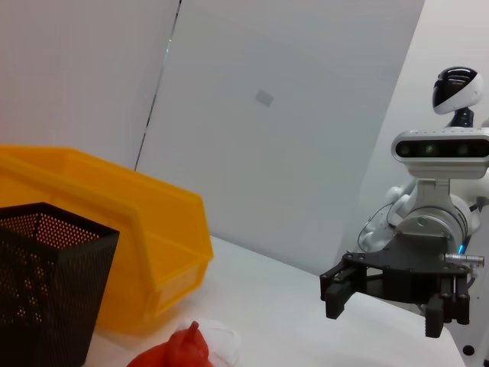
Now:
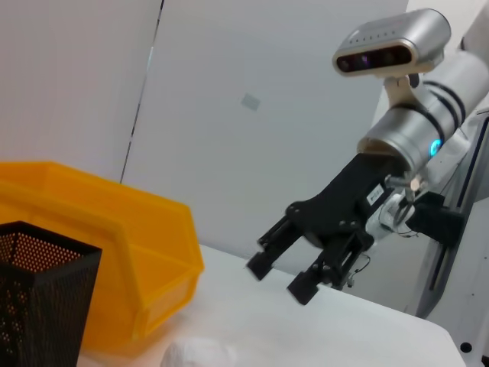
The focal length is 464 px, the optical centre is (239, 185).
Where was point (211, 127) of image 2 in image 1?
[224, 121]
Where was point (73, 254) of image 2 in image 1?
[92, 235]
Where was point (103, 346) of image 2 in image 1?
[116, 325]
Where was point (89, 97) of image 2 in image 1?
[108, 87]
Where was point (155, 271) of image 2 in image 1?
[166, 257]
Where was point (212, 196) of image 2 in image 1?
[222, 188]
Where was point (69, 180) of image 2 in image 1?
[87, 166]
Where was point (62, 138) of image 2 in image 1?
[80, 126]
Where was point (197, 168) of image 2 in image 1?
[209, 161]
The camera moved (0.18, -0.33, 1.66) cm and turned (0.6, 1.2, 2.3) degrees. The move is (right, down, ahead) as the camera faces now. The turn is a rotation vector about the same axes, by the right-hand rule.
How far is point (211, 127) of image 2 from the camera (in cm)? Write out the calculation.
Match in image 1: (224, 121)
Lens distortion: small
With the camera's turn undone = (224, 121) rotated by (-0.6, -1.2, -2.3) degrees = (212, 127)
Shift in x = 212 - 211 = 1 px, too small to triangulate
Depth ≈ 80.9 cm
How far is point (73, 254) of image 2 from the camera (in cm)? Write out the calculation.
Match in image 1: (92, 235)
Lens distortion: small
With the camera's turn undone = (92, 235) rotated by (-0.6, -1.2, -2.3) degrees = (83, 246)
Shift in x = 83 - 73 = 10 px
Pixels from centre = 83 - 239 = -156 px
Depth = (focal length · move right - pixels from centre · move ahead) / shift = (464 · 0.18 - (-156) · 1.66) / 10 = (83.52 - (-258.96)) / 10 = 342.48 / 10 = 34.2 cm
